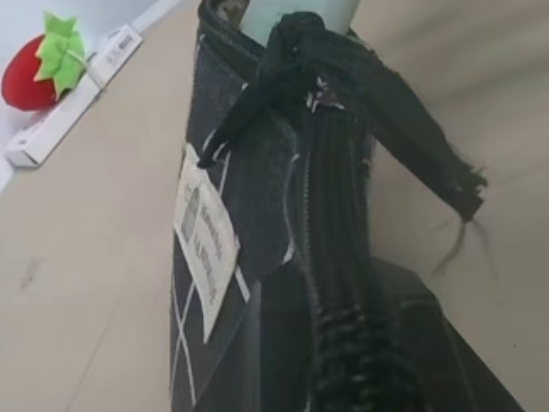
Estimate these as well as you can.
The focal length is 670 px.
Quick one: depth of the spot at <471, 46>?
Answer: Approximately 261 mm.
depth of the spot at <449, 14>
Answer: Approximately 289 mm.
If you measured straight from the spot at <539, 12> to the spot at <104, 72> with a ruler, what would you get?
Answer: Approximately 567 mm.
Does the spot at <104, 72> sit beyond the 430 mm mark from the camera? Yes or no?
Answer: Yes.
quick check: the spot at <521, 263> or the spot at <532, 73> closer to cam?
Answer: The spot at <521, 263>.
